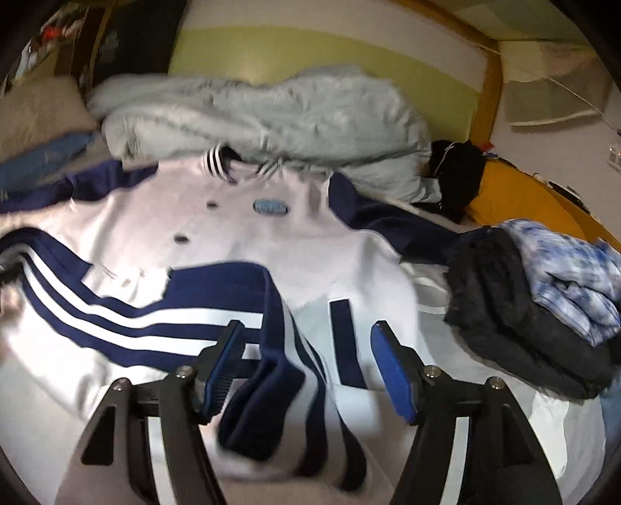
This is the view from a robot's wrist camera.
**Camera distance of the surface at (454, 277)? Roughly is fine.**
roughly 25 cm

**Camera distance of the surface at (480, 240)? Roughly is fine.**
roughly 25 cm

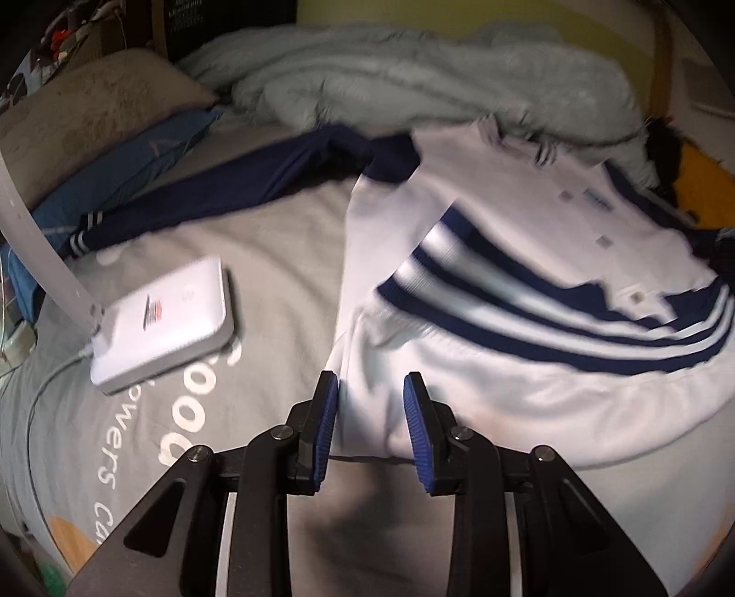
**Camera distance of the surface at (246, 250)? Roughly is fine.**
roughly 22 cm

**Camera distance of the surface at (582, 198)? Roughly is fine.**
roughly 31 cm

